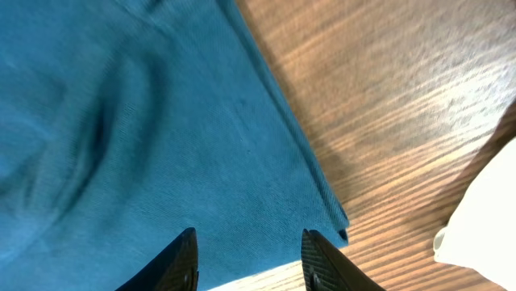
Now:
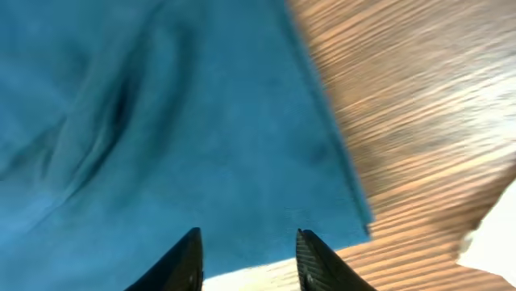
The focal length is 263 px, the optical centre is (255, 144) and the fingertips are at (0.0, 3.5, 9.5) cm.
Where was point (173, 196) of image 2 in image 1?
[158, 214]
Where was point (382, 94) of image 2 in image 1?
[345, 106]
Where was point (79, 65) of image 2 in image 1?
[55, 96]
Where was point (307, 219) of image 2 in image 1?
[286, 229]
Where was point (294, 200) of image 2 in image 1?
[272, 211]
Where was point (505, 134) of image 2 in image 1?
[460, 136]
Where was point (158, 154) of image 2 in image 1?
[140, 175]
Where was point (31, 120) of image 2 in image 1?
[11, 150]
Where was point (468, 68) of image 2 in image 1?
[420, 78]
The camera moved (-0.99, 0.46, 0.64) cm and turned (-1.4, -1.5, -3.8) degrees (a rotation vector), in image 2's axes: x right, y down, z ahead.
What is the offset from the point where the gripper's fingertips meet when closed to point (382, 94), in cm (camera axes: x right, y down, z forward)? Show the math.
Match in image 1: (345, 106)
Lens distortion: small
With the camera's turn undone = (345, 106) rotated by (1.4, 1.5, 3.8) degrees = (356, 105)
Parallax in x = 356 - 382 = -26 px
Pixels from centre = 356 - 255 = 101 px
Depth = (focal length * move right - pixels from centre * move ahead) / parallax = (263 * (-0.99) - 101 * 0.64) / (-26) = (-260.37 - 64.64) / (-26) = -325.01 / (-26) = 12.5 cm
Right of the camera = (x - centre x) * depth / focal length = (382 - 255) * 12.5 / 263 = 6.0 cm
Down from the camera = (y - centre y) * depth / focal length = (94 - 144) * 12.5 / 263 = -2.4 cm
Offset = (right, down, depth) - fingertips = (6.0, -2.4, 12.5) - (0.0, 3.5, 9.5) = (6.0, -5.9, 3.0) cm
Between the fingers? no
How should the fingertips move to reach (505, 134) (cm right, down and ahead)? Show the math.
Match in image 1: (460, 136)
Lens distortion: small
With the camera's turn undone = (460, 136) rotated by (1.4, 1.5, 3.8) degrees = (472, 143)
Parallax in x = 472 - 505 = -33 px
Pixels from centre = 472 - 255 = 217 px
Depth = (focal length * move right - pixels from centre * move ahead) / parallax = (263 * (-0.99) - 217 * 0.64) / (-33) = (-260.37 - 138.88) / (-33) = -399.25 / (-33) = 12.1 cm
Right of the camera ~ 11.7 cm
Down from the camera ~ -0.5 cm
Offset = (right, down, depth) - fingertips = (11.7, -0.5, 12.1) - (0.0, 3.5, 9.5) = (11.7, -4.0, 2.6) cm
Between the fingers? no
